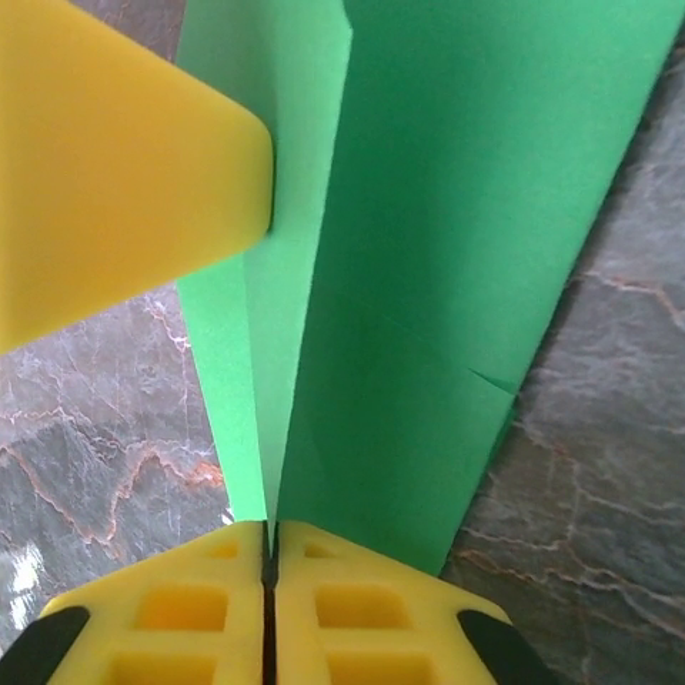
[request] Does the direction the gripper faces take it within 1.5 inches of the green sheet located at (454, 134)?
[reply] nope
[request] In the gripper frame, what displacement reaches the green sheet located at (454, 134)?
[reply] right: 0.9 inches, up: 2.6 inches, forward: 0.2 inches
